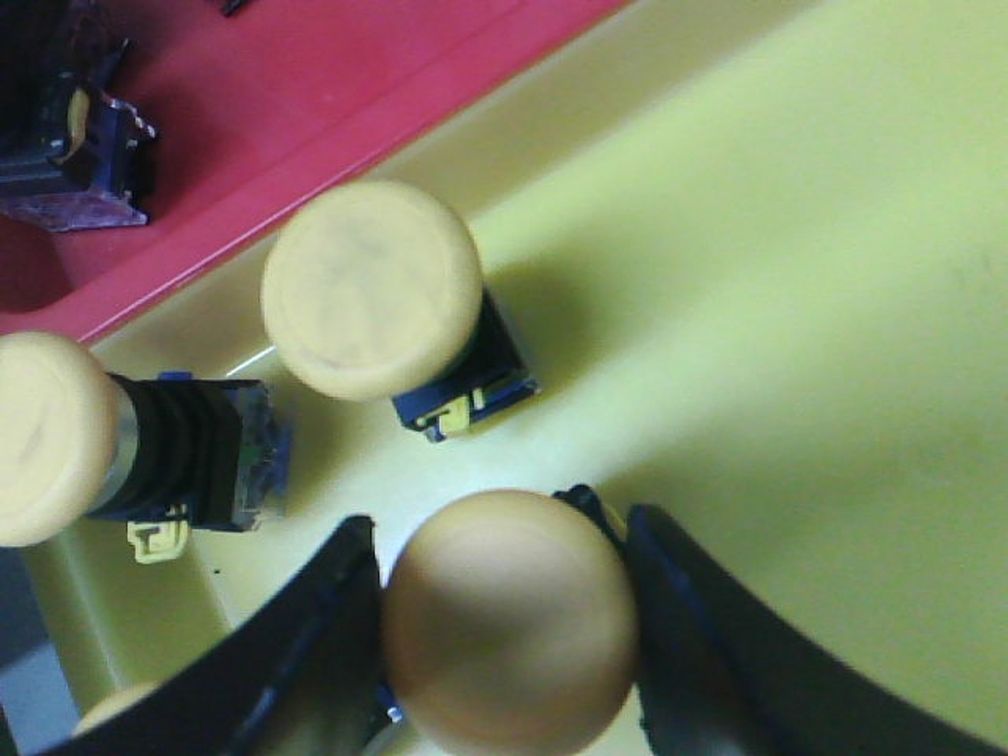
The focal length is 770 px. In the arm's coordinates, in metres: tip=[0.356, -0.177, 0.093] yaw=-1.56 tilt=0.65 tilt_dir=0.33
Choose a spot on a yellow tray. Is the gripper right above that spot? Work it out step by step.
Yellow tray: pixel (733, 205)
Where the gripper would land: (519, 572)
Gap right in the picture ≈ 0.041 m
Gap up in the picture ≈ 0.088 m
Picture right, in the arm's axes = (cos(yaw), sin(yaw)) = (cos(-1.56), sin(-1.56)) = (0.011, -1.000)
Picture up, in the arm's axes = (-sin(yaw), cos(yaw)) = (1.000, 0.011)
Move = gap right * picture right + gap up * picture up = 0.041 * (0.011, -1.000) + 0.088 * (1.000, 0.011) = (0.088, -0.040) m
Target = tip + move = (0.356, -0.177) + (0.088, -0.040) = (0.444, -0.217) m
Distance to move = sqrt(0.088^2 + (-0.040)^2) = 0.097 m
Lined up (within 0.02 m)? 0.097 >= 0.02, so no
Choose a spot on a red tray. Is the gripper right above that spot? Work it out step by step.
Red tray: pixel (274, 101)
Where the gripper would land: (519, 572)
Gap right in the picture ≈ -0.085 m
Gap up in the picture ≈ 0.134 m
Picture right, in the arm's axes = (cos(yaw), sin(yaw)) = (cos(-1.56), sin(-1.56)) = (0.011, -1.000)
Picture up, in the arm's axes = (-sin(yaw), cos(yaw)) = (1.000, 0.011)
Move = gap right * picture right + gap up * picture up = -0.085 * (0.011, -1.000) + 0.134 * (1.000, 0.011) = (0.133, 0.086) m
Target = tip + move = (0.356, -0.177) + (0.133, 0.086) = (0.489, -0.091) m
Distance to move = sqrt(0.133^2 + 0.086^2) = 0.158 m
Lined up (within 0.02 m)? 0.158 >= 0.02, so no
